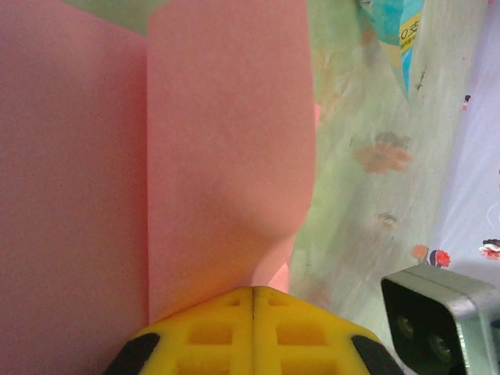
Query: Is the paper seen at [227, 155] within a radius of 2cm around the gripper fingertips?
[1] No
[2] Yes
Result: [1]
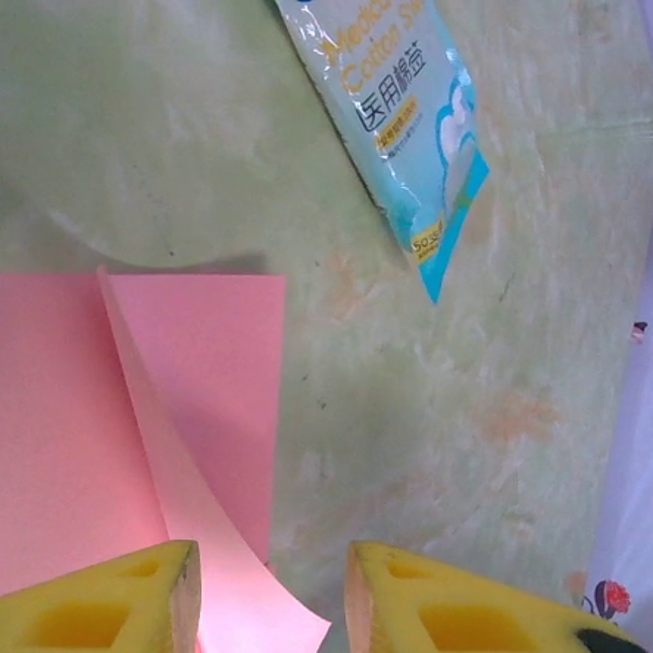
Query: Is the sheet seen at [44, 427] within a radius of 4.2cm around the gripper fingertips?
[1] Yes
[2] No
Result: [2]
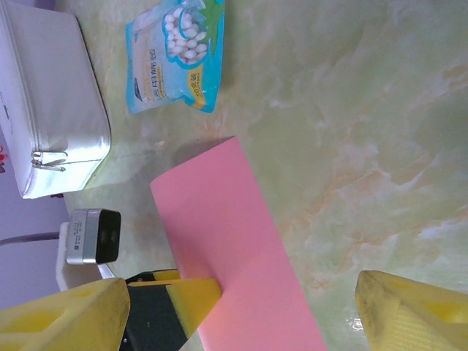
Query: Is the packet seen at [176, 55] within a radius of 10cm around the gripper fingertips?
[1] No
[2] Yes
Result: [1]
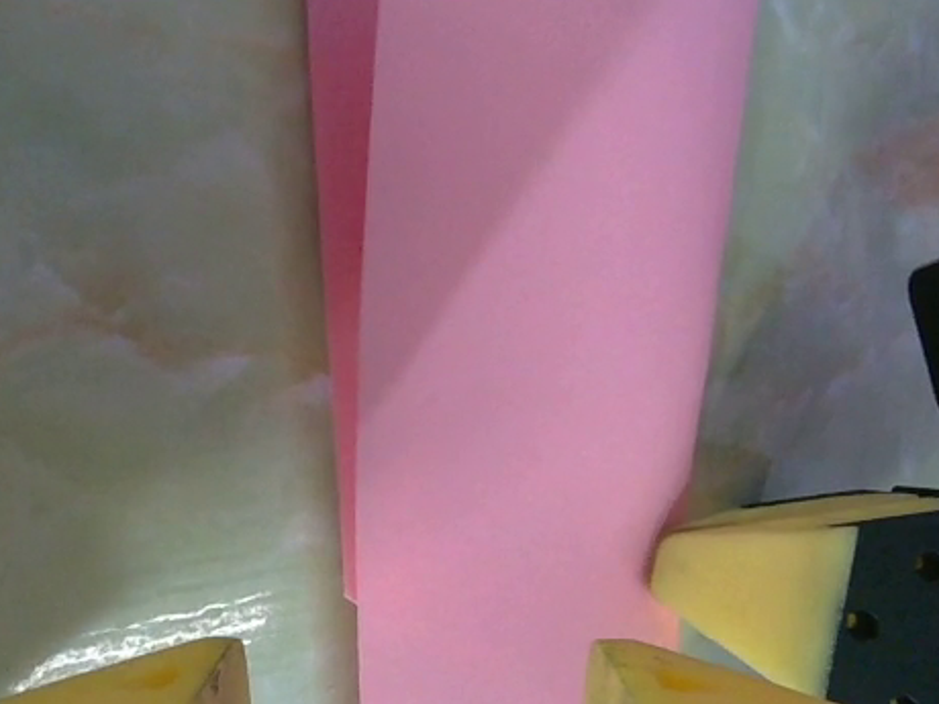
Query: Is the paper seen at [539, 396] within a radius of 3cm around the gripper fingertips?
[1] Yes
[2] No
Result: [2]
